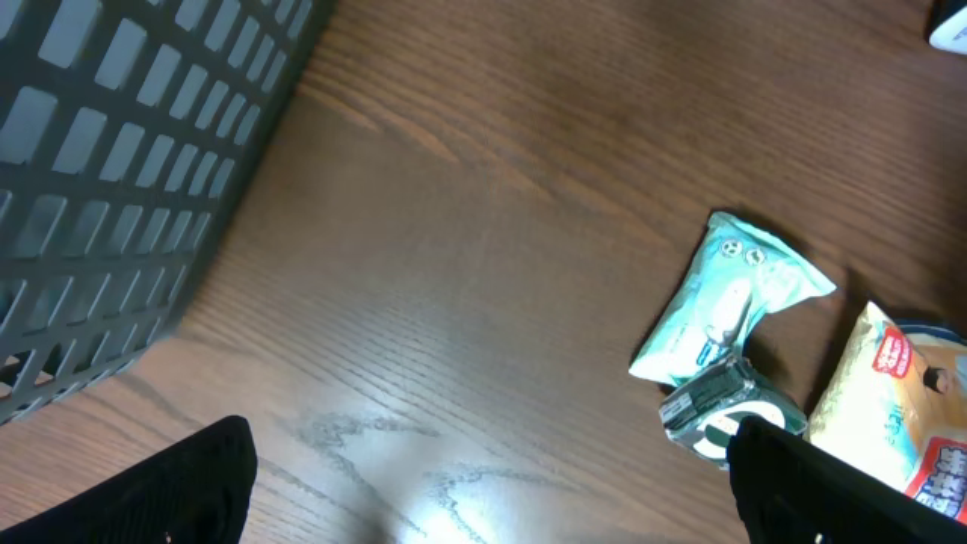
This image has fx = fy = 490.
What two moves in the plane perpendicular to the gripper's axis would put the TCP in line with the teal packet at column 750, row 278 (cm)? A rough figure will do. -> To line the gripper up with the teal packet at column 750, row 278 in its own frame, it should move 17 centimeters to the right and 7 centimeters down.
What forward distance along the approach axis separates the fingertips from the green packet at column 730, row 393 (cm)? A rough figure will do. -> The along-axis distance from the fingertips to the green packet at column 730, row 393 works out to 16 centimeters.
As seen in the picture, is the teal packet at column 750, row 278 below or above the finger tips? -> The teal packet at column 750, row 278 appears above the finger tips in the picture.
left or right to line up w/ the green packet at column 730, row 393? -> With respect to the fingers, the green packet at column 730, row 393 is located on the right.
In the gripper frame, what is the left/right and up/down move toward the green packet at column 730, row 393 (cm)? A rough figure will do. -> Aligning the claw with the green packet at column 730, row 393 in the end effector's frame takes 15 centimeters to the right and 12 centimeters down.
